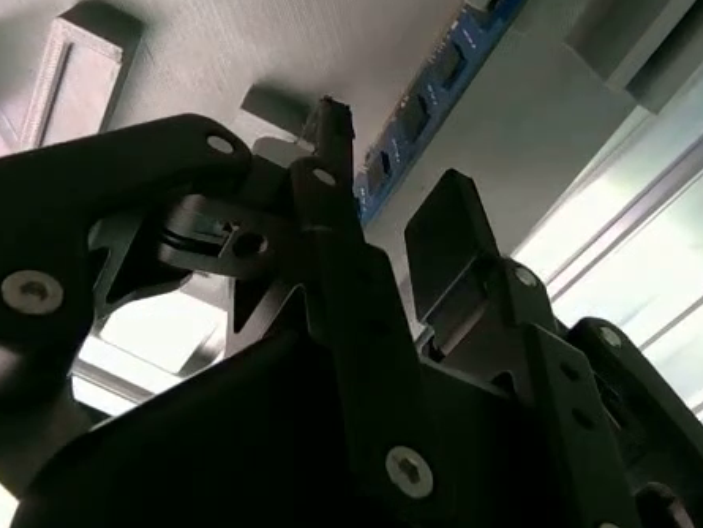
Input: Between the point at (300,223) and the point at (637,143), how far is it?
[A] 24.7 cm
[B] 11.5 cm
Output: [B] 11.5 cm
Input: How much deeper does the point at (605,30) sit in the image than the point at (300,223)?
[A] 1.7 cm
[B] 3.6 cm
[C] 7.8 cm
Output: [B] 3.6 cm
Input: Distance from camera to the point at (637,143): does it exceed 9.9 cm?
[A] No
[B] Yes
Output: [B] Yes
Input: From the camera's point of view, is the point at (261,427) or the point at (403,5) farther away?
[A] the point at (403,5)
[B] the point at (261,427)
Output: [A] the point at (403,5)
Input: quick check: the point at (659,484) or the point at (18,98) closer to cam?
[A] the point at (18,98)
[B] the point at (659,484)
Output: [B] the point at (659,484)
